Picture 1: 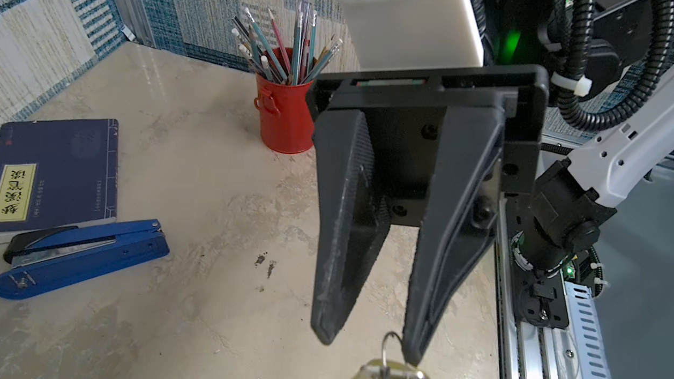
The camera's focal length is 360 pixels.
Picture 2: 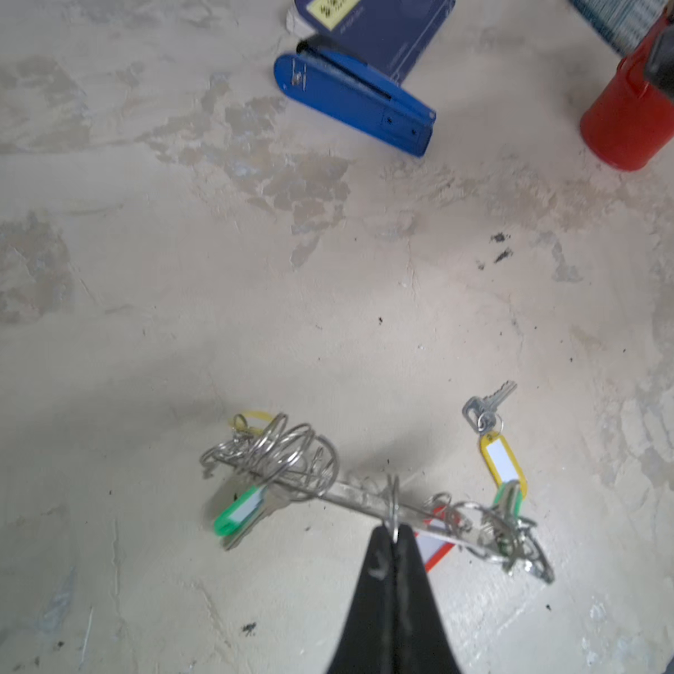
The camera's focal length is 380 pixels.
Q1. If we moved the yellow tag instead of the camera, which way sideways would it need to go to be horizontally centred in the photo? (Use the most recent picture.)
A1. Left.

